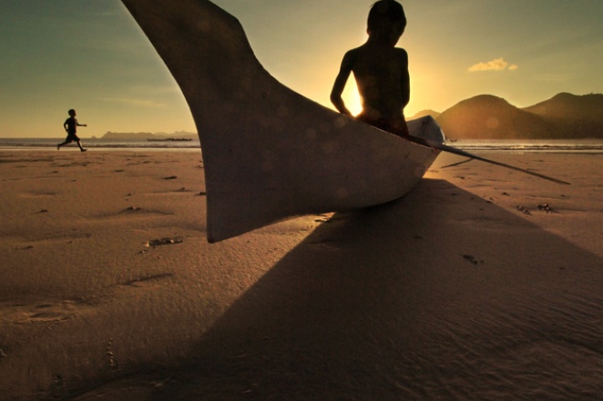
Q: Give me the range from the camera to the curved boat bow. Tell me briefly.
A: Roughly 116.7 cm.
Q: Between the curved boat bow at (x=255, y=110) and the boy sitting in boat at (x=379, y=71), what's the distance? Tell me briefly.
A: About 105.9 cm, straight-line.
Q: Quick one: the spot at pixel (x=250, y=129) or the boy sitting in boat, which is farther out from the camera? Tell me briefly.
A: Probably the boy sitting in boat.
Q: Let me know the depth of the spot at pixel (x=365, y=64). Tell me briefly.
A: Estimated at 201.9 cm.
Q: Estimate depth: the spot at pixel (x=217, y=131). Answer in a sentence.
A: The camera is 116.2 cm from the spot at pixel (x=217, y=131).
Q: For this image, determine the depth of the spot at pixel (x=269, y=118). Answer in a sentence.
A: The spot at pixel (x=269, y=118) sits about 118.3 cm away.
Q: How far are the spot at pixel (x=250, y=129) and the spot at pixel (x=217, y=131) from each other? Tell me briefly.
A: About 9.8 cm, straight-line.
